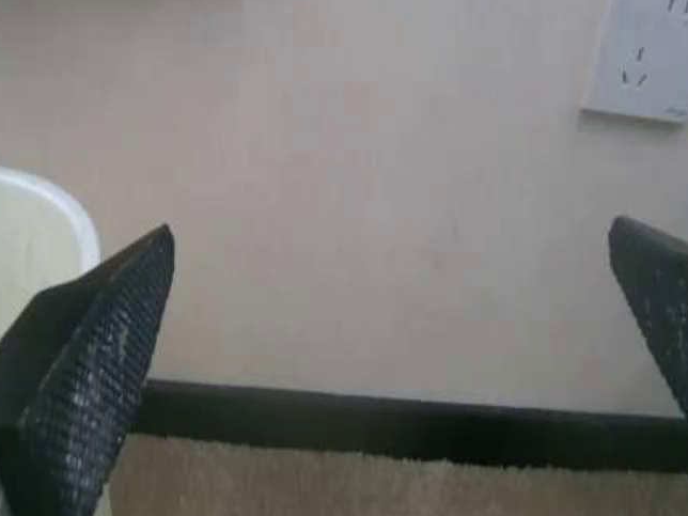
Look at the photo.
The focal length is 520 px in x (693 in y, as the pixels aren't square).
depth of the dark baseboard located at (430, 430): 0.557 meters.
est. distance pixel (202, 454) to the white wall socket located at (655, 38): 0.506 meters.
distance from pixel (427, 209) to the dark baseboard located at (430, 430): 0.196 meters.
depth reading for the white wall socket located at (655, 38): 0.388 meters.
